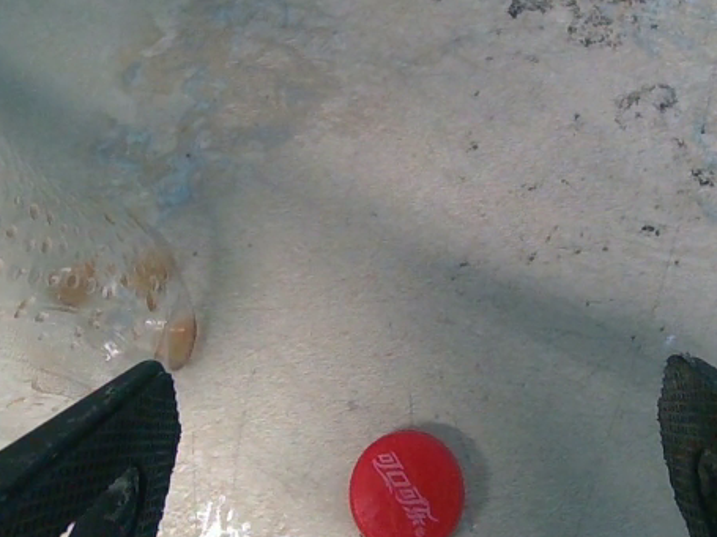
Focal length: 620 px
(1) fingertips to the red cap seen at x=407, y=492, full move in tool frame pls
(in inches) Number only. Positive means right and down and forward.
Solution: [+0, +3, +1]
